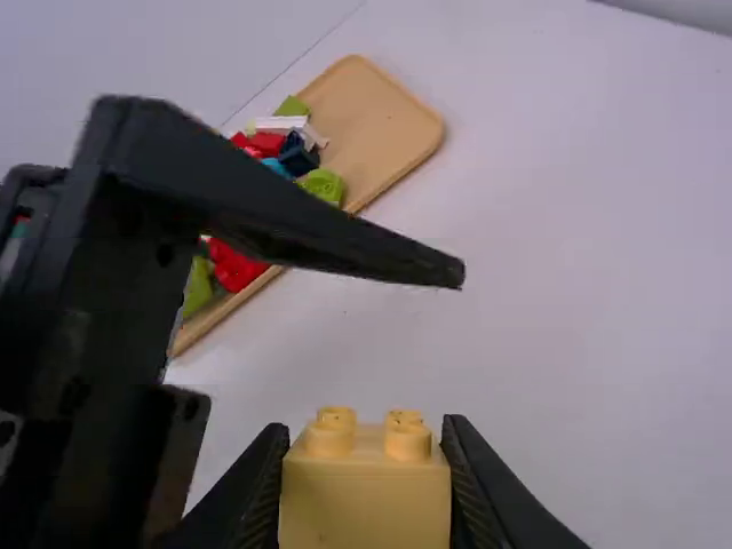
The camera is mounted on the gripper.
(1) What's the camera depth reading for the spot at <389, 110> in centimeters? Digits only.
Solution: 48.5
(2) Checking: how far is the spot at <187, 168> from my camera right now in centimeters? Digits only.
Solution: 9.5
(3) Estimate the true distance between the spot at <157, 149> and the spot at <296, 66>. In centimeters, please. Digits only.
Solution: 66.2
(4) Which is closer to the camera if you compare the spot at <199, 92> and the spot at <547, 270>?
Solution: spot at <547, 270>
(5) Taking 37cm as the threshold, is the spot at <296, 66> beyond it from the camera? True or false?
Solution: True.
(6) I'd like to know the distance between the spot at <389, 110> and the spot at <547, 270>. In centimeters, please. Digits only.
Solution: 27.5
(7) Estimate the distance from the camera to the spot at <157, 149>. In centimeters, please. Digits only.
Solution: 9.4
